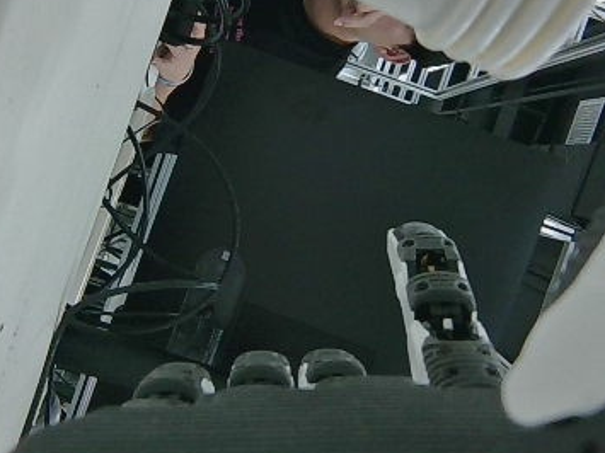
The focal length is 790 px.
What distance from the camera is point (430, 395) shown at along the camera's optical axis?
0.324 feet

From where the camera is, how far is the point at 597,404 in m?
0.081

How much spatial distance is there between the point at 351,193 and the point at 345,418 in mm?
586

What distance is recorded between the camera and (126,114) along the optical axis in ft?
1.513

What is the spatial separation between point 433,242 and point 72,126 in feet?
0.607

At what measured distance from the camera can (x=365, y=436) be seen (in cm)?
8.8

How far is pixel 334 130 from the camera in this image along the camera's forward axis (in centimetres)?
67.3

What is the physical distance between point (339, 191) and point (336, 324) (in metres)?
0.113

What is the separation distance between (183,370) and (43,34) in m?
0.134

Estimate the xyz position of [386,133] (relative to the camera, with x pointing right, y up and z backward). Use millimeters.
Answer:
(71, 79, -672)

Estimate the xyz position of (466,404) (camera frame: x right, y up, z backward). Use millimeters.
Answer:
(19, -21, -95)

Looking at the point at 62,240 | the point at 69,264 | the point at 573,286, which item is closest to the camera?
the point at 573,286

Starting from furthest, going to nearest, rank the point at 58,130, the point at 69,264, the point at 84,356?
the point at 84,356 > the point at 69,264 > the point at 58,130

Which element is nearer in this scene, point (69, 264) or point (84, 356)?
point (69, 264)

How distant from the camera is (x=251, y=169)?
0.677 m

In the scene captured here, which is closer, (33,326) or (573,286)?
(573,286)

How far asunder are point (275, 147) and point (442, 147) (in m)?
0.142

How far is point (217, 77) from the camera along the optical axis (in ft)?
2.215

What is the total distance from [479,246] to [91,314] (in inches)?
12.75

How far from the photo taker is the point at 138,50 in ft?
1.401

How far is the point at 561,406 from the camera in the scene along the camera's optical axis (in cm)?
8.3

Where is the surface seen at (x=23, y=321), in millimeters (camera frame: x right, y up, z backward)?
(-132, -45, -372)
